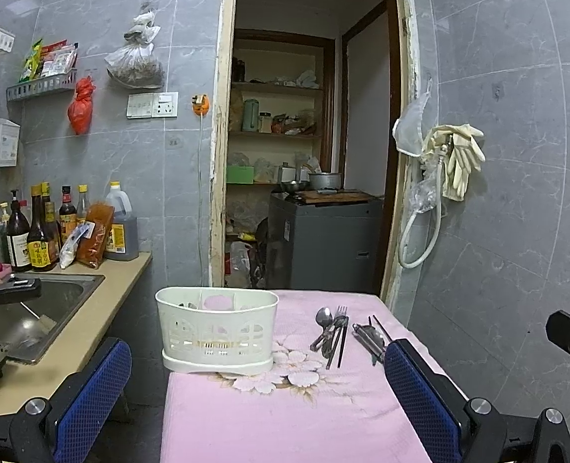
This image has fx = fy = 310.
What is the depth value of the hose at 439,195? -> 0.957 m
Which is farther from the spot the photo was taken from, the pink flowered cloth at 288,445 or the white plastic utensil holder at 218,330? -> the white plastic utensil holder
Quick one: depth of the sink at 29,315? -> 0.602 m
How far away from the viewer does the doorway at 308,131 sit? -> 2.258 m
I want to know how far the spot at pixel 217,247 is from the camera. -> 1.026 m
